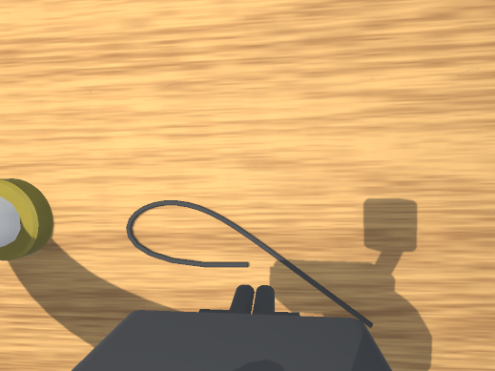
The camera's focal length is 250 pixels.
how much do we shift the wrist sideways to center the fingers on the spot at pixel (69, 20)
Round it. Write numbers in words.
=> left twenty centimetres
Measured only along the gripper's pointing direction, how far away from the fingertips is the spot at pixel (69, 20)? Round it. Write numbers in words.
=> twelve centimetres
What is the up/down distance the TCP must travel in the tool frame to align with the spot at pixel (295, 159)? Round it. Write numbers in words.
=> up eight centimetres
How much left-right adjustment before the fingers are lined up with the spot at pixel (295, 159)? Round it. Write numbers in words.
=> right three centimetres
what is distance of the spot at pixel (295, 159) to the camera
Round it. Write numbers in words.
=> twenty-six centimetres
tell me up or down in the wrist image to point at the spot at pixel (69, 20)
=> up
